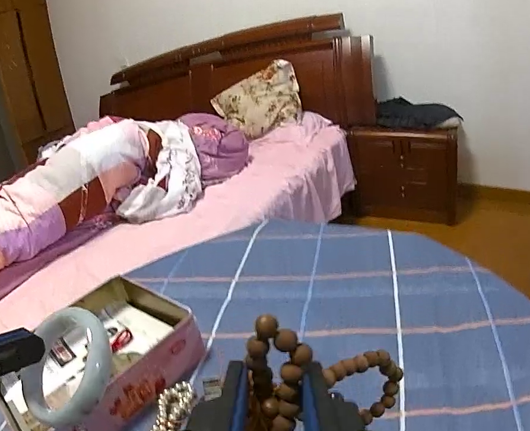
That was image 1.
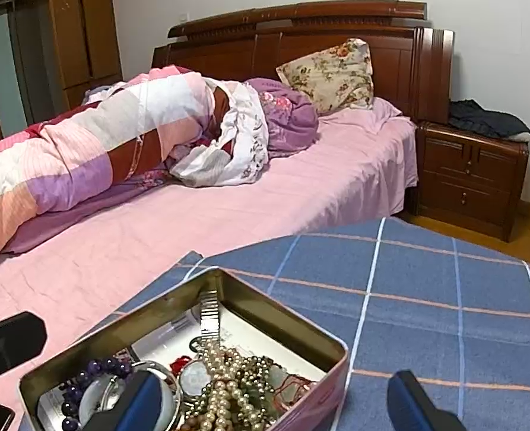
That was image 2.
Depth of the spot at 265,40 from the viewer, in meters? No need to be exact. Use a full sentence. In camera coordinates, the spot at 265,40 has a depth of 2.0 m.
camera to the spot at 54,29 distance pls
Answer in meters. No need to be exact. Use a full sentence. Looking through the camera, the spot at 54,29 is about 2.2 m away.
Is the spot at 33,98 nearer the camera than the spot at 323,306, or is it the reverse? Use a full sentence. The nearer to the camera, of the spot at 33,98 and the spot at 323,306, is the spot at 323,306.
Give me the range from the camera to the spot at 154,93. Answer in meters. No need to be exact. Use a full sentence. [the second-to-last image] The scene depth at the spot at 154,93 is 2.3 m.
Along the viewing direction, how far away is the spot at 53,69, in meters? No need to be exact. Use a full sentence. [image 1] Looking through the camera, the spot at 53,69 is about 2.8 m away.
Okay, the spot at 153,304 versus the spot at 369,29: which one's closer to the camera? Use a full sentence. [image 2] Depth-wise, of the spot at 153,304 and the spot at 369,29, the nearer is the spot at 153,304.
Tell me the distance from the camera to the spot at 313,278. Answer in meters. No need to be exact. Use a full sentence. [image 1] The spot at 313,278 is at a depth of 0.4 m.
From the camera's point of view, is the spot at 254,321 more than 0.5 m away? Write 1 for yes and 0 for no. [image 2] 0
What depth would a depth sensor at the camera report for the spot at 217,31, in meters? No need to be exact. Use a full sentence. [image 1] Seen from the camera, the spot at 217,31 lies at a depth of 2.1 m.
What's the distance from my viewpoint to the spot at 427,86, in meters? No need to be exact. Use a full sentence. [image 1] Measured from the camera, the spot at 427,86 is 1.8 m away.
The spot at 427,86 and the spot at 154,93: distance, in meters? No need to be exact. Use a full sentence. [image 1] The distance separating the spot at 427,86 and the spot at 154,93 is roughly 1.7 m.
